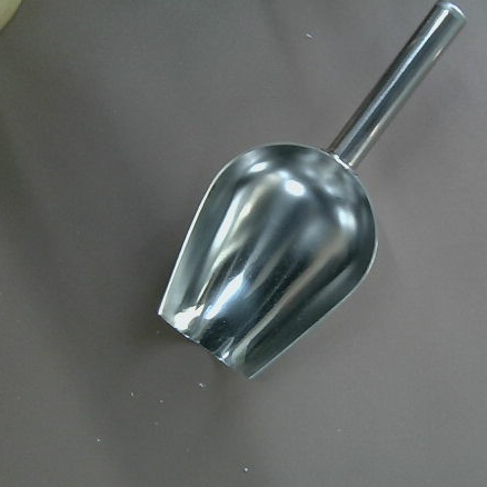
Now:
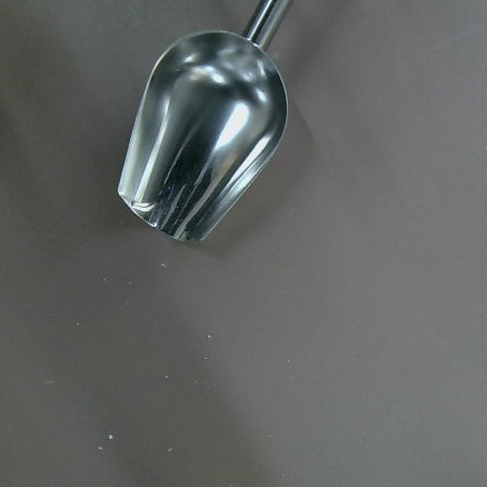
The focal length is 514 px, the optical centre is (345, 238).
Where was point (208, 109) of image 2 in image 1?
[280, 222]
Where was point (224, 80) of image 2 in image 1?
[302, 188]
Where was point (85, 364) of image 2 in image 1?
[103, 485]
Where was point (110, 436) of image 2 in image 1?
out of view
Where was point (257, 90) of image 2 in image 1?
[341, 208]
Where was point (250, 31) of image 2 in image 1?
[346, 138]
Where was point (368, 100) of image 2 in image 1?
[471, 214]
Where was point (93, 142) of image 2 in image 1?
[132, 231]
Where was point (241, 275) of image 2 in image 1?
[294, 405]
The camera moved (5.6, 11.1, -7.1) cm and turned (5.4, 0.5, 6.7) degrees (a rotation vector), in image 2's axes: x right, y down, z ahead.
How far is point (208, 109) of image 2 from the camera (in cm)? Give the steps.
Match in image 1: (280, 222)
Lens distortion: small
Without the rotation = (280, 222) rotated by (-5.4, -0.5, -6.7) degrees = (277, 278)
Shift in y = 278 - 109 = 169 px
Pixels from centre = 278 - 238 = 40 px
Depth = (focal length × move down - pixels from centre × move ahead) / shift = (514 × 11.1 - 40 × (-7.1)) / 169 = (5705.4 - (-284)) / 169 = 5989.4 / 169 = 35.4 cm
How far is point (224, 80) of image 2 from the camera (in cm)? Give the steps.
Match in image 1: (302, 188)
Lens distortion: small
Without the rotation = (302, 188) rotated by (-5.4, -0.5, -6.7) degrees = (295, 242)
Shift in y = 242 - 80 = 162 px
Pixels from centre = 242 - 238 = 4 px
Depth = (focal length × move down - pixels from centre × move ahead) / shift = (514 × 11.1 - 4 × (-7.1)) / 162 = (5705.4 - (-28.4)) / 162 = 5733.8 / 162 = 35.4 cm
